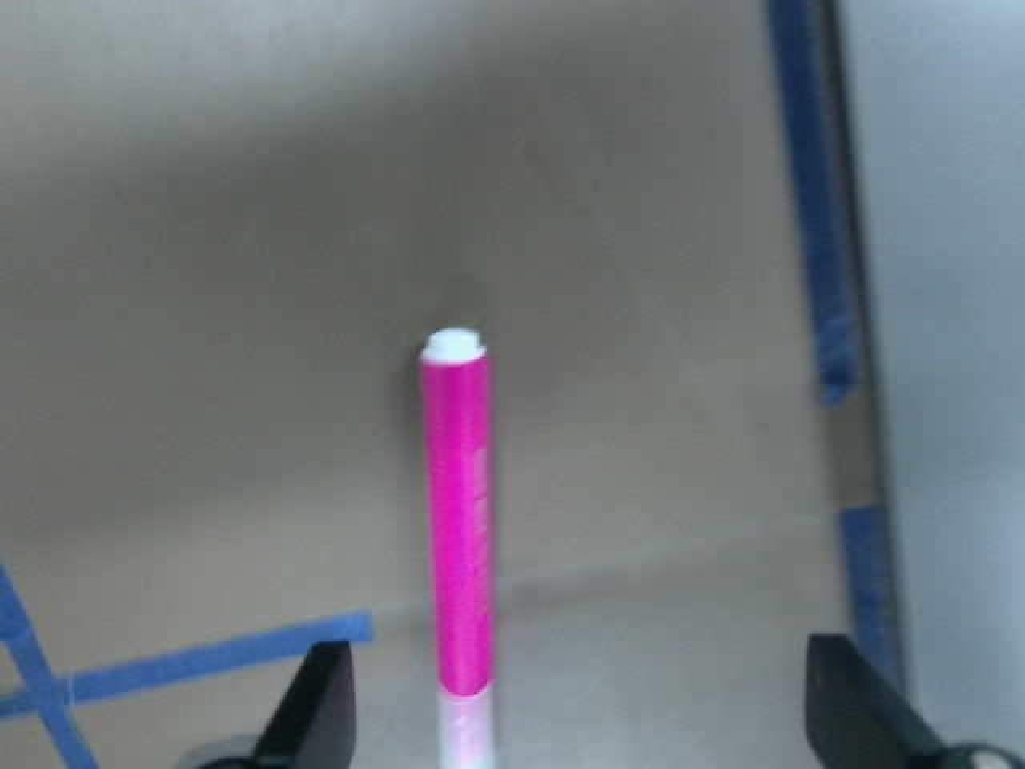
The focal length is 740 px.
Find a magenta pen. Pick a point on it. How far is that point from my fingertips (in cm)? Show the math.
Where the fingertips would meet: pixel (574, 653), depth ≈ 16.0 cm
Magenta pen: pixel (454, 359), depth ≈ 18.5 cm
Ahead = object depth - fingertip depth = 18.5 - 16.0 = 2.5 cm
Right of the fingertips ≈ -2.8 cm
Down from the fingertips ≈ -6.4 cm
Straight-line distance = √(ahead² + right² + down²) = √(2.5² + (-2.8)² + (-6.4)²) = 7.4 cm
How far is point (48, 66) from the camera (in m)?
0.175
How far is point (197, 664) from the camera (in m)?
0.218
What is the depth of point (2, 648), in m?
0.218
